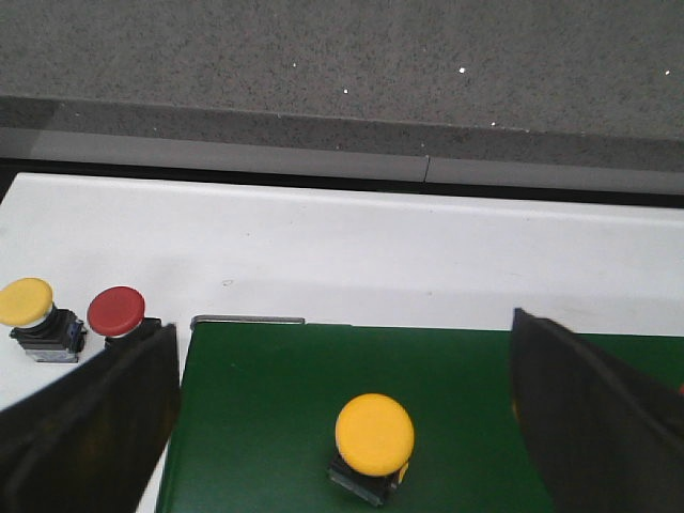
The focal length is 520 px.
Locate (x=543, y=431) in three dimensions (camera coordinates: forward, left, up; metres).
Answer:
(0.097, -0.037, -0.036)

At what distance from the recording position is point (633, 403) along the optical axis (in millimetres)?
74

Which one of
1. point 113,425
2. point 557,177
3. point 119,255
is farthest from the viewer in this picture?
point 557,177

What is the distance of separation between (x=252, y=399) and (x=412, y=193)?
0.28m

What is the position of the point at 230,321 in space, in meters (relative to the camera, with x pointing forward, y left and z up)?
(0.368, 0.079, -0.062)

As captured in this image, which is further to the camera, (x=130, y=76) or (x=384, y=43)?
(x=384, y=43)

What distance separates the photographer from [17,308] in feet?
1.20

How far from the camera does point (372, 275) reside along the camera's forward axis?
1.556ft

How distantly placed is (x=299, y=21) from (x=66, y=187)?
0.946 ft

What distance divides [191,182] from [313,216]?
0.433ft

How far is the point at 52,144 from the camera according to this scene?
0.52m

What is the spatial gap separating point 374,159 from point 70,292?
29.8 cm

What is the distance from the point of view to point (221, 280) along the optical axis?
467mm

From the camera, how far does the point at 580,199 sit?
53.9 centimetres

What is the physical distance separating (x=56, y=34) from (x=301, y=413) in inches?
17.20

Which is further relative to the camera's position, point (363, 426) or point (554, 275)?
point (554, 275)

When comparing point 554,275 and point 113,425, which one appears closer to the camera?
point 113,425

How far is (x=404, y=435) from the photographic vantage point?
27.0 cm

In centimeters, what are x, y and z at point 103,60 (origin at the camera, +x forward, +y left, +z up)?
(49.3, 22.4, 16.1)

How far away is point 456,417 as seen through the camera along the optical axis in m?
0.33

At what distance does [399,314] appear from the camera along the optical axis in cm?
45.1

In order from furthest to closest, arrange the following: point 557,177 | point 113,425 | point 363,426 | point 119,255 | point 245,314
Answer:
point 557,177
point 119,255
point 245,314
point 363,426
point 113,425

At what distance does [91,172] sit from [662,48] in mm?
594
